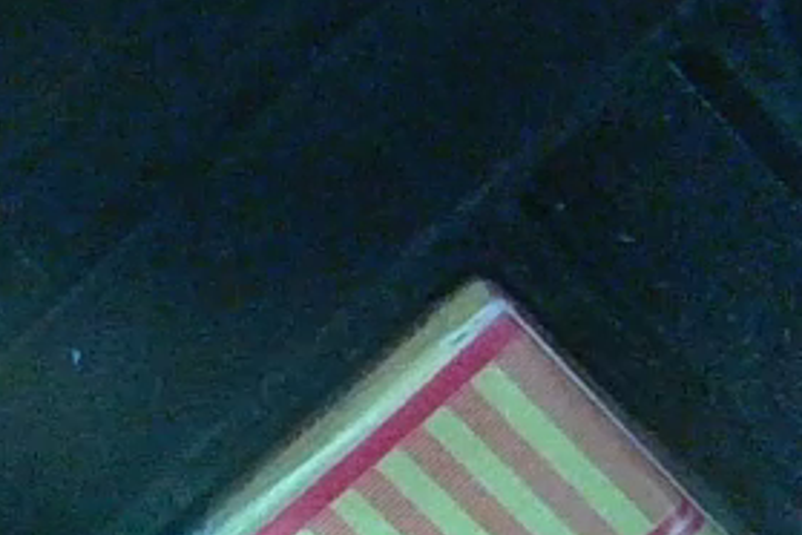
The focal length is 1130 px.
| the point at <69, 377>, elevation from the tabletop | 0 cm |
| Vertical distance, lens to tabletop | 11 cm |
